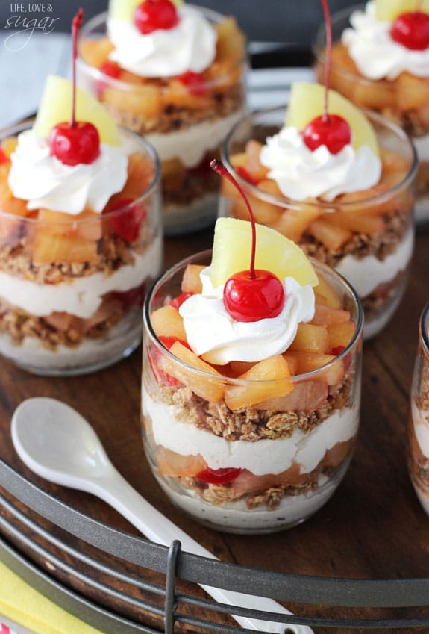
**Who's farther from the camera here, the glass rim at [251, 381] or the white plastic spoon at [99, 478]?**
The white plastic spoon is further.

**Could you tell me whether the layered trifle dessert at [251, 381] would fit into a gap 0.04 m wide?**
no

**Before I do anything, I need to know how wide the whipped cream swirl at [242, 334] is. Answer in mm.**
41 mm wide.

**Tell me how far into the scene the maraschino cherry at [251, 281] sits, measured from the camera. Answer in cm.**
About 44.4 cm.

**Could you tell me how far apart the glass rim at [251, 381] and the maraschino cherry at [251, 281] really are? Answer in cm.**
It comes to 3.7 cm.

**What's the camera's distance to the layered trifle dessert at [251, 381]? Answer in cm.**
42.5 cm, roughly.

